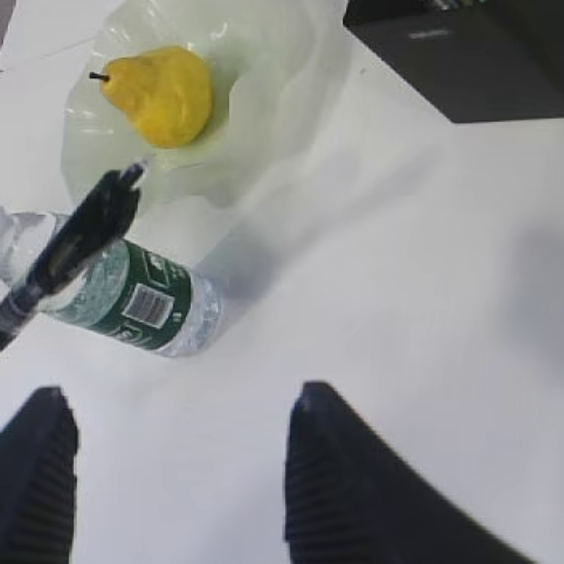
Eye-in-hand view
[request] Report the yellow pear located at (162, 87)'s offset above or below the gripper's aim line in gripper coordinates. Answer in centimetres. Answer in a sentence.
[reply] The TCP, moving up or down in the gripper's frame to center on the yellow pear located at (162, 87), needs to go 5.6 cm down.
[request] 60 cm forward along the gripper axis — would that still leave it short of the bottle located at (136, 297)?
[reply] Nope.
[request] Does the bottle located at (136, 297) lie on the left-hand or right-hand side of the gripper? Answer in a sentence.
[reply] To reach the bottle located at (136, 297), the hand has to go left.
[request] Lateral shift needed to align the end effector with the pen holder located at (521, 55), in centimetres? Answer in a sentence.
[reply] For the fingers to line up with the pen holder located at (521, 55), the hand should shift 15.2 cm to the right.
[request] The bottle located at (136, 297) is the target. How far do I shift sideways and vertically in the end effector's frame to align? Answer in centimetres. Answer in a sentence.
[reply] The sideways and vertical offset from the gripper's axis to the bottle located at (136, 297) is 1.7 cm to the left and 14.6 cm down.
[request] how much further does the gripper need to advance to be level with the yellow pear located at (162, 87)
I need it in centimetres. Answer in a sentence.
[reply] Depth-wise, along the approach, the yellow pear located at (162, 87) lies in front of the fingers by 44.6 cm.
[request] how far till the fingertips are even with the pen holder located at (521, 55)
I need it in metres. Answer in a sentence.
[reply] The remaining forward travel before the fingers are even with the pen holder located at (521, 55) is 0.236 m.
